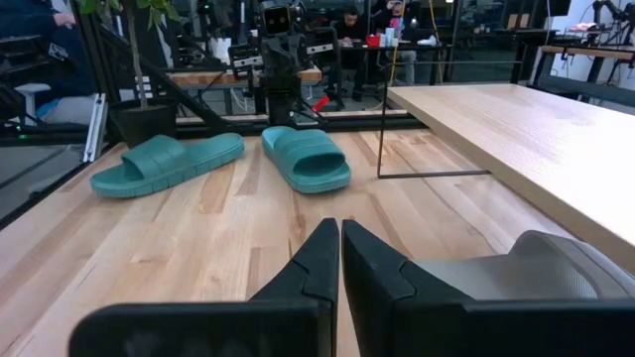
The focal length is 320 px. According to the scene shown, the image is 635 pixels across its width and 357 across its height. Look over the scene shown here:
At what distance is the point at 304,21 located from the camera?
566 millimetres

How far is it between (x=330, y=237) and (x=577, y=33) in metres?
4.454

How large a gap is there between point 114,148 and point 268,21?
0.425 meters

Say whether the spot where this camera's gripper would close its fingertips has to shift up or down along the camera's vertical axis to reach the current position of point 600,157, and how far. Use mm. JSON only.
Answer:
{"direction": "up", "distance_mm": 32}

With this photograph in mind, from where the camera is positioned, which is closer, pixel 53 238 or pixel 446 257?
pixel 446 257

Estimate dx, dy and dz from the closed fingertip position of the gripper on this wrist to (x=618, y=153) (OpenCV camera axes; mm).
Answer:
(209, -35, 123)

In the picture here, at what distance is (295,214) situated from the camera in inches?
17.27

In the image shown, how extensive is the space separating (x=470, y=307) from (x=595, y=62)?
4535 mm

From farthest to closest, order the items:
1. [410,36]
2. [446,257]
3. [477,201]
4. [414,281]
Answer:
[410,36], [477,201], [446,257], [414,281]

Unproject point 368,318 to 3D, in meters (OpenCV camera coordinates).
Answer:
(0.012, 0.034, 0.077)

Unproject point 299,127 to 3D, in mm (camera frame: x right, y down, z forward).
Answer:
(-41, -114, 748)

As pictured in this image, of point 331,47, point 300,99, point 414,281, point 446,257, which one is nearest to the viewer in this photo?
point 414,281

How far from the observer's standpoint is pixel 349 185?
1.686 ft

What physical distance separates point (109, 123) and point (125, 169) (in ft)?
0.808

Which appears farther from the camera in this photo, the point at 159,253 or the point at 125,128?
the point at 125,128

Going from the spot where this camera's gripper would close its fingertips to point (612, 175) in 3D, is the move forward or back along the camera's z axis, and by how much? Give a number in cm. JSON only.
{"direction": "forward", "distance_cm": 9.1}

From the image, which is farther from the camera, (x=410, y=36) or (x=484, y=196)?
(x=410, y=36)

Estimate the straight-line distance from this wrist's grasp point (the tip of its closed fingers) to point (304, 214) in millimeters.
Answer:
332

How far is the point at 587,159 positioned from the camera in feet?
0.733

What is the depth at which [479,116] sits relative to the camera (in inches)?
12.79

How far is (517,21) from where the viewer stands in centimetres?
387.9

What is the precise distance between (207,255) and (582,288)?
0.352m

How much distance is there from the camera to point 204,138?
74.6 cm

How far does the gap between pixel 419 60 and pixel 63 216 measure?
475.2 cm

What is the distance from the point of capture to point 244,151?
66.1 cm

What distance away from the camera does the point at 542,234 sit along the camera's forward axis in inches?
11.56

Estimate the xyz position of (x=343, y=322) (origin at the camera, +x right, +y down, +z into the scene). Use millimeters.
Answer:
(24, 129, 283)
